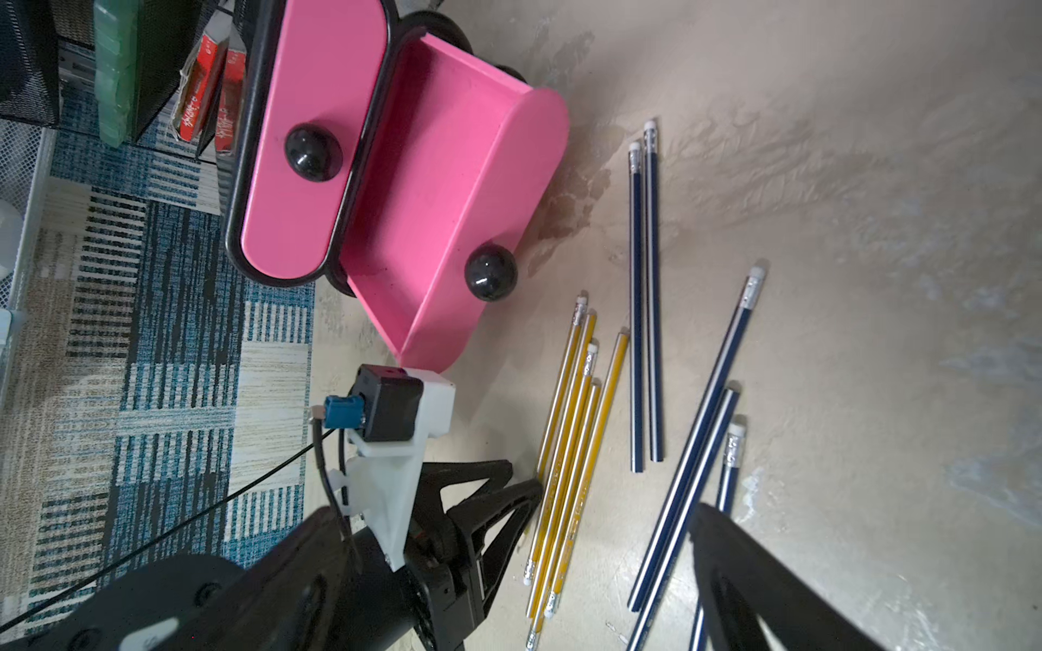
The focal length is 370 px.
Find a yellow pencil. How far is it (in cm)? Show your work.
Location: (559, 573)
Edges: (547, 616), (624, 328)
Apparent size = sqrt((624 - 547)**2 + (616 - 328)**2) = 298 px
True size ~ 19.4 cm
Distance = focal length * true size / apparent size = 370 * 19.4 / 298 = 24.1 cm
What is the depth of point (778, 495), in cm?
17.2
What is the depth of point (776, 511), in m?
0.172
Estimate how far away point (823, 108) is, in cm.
17.1
